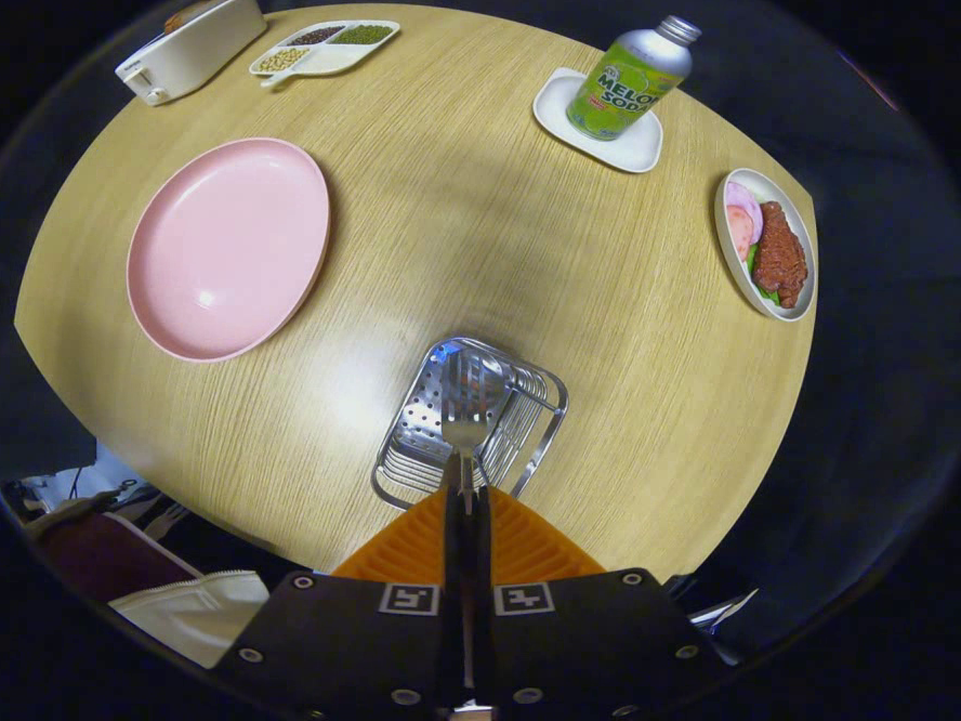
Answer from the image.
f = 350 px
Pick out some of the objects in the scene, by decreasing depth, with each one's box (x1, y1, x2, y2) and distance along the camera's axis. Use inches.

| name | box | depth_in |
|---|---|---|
| white square plate | [532, 67, 662, 173] | 10.6 |
| metal wire basket | [371, 337, 568, 510] | 10.4 |
| pink onion slice | [725, 182, 763, 244] | 10.3 |
| pink plate | [127, 137, 329, 362] | 9.3 |

